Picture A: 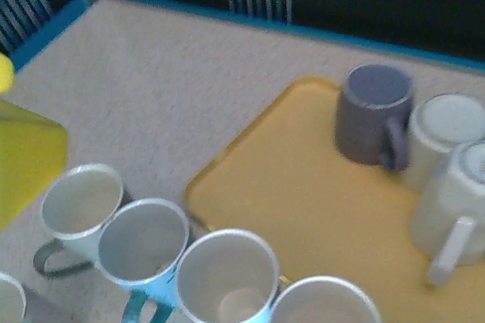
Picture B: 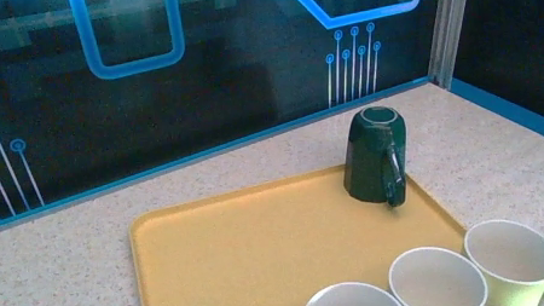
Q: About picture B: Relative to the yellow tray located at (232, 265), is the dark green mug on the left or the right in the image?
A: right
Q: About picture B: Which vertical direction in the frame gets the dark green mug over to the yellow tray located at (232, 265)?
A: down
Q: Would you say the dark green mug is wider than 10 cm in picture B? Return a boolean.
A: false
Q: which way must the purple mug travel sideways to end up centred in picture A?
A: left
